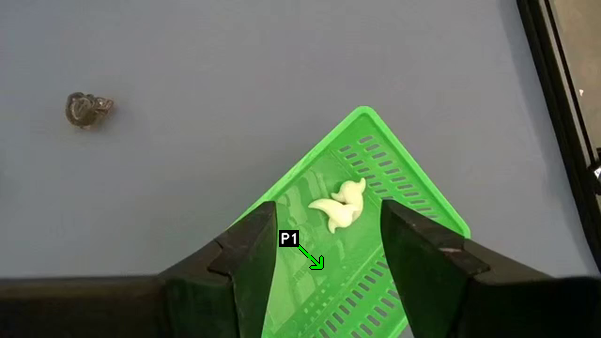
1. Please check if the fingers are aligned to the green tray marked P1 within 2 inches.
Nope
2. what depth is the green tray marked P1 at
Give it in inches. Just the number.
8.6
